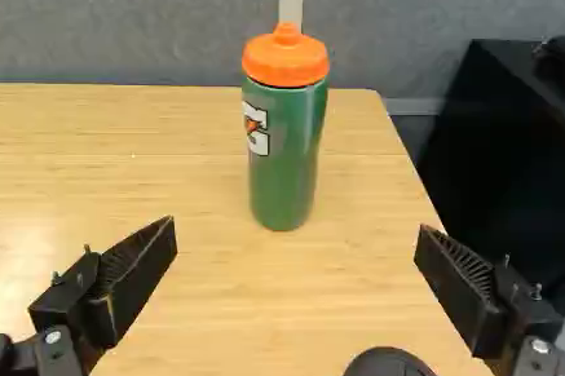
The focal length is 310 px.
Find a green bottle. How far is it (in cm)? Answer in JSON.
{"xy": [285, 62], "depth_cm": 23.5}
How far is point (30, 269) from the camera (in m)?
0.31
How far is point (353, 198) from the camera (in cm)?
41.3
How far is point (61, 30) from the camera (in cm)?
54.0
